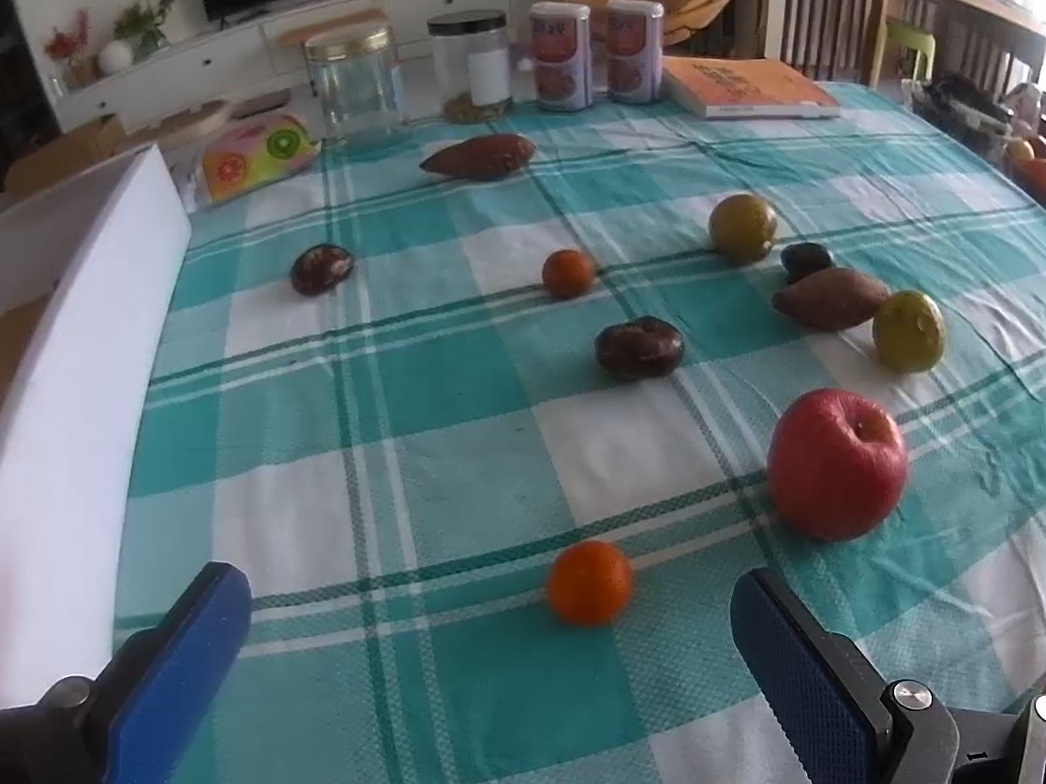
Q1. The small orange at (587, 581): how wide? Give it in cm. Round it. Answer in JSON.
A1. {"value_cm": 3}

Q2. How far into the scene is the small orange at (587, 581), counting from the camera? Give it in cm. Round it. Answer in JSON.
A2. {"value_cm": 21}

